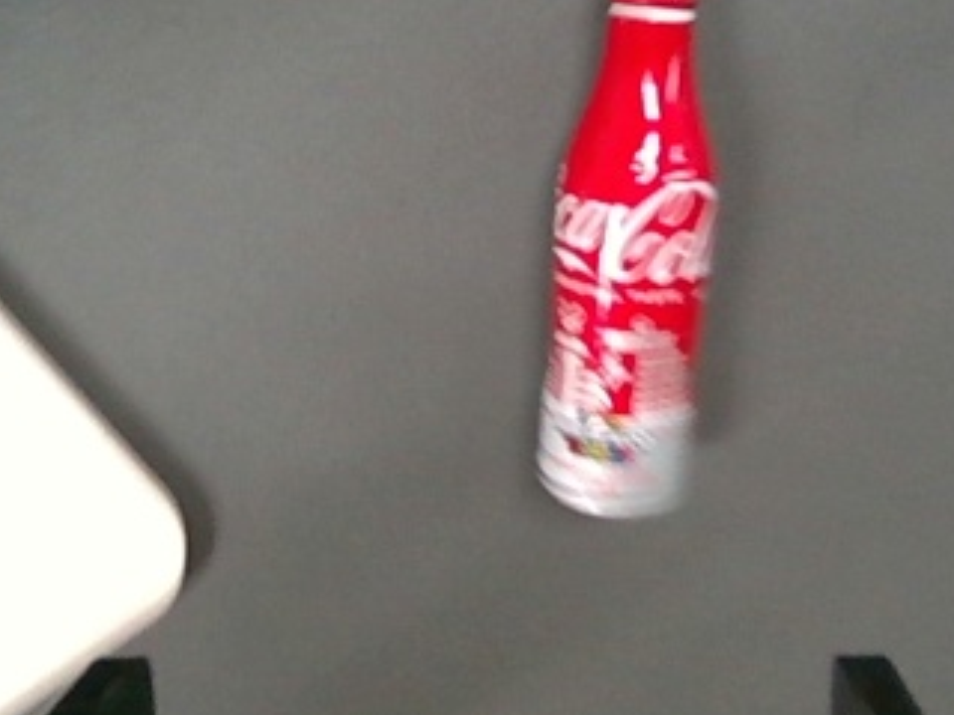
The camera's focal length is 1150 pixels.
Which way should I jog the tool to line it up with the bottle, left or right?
Right, as far as I can tell.

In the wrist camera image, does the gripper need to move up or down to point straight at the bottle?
Up from the camera's view.

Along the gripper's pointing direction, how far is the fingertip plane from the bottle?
Estimated 8.0 inches.

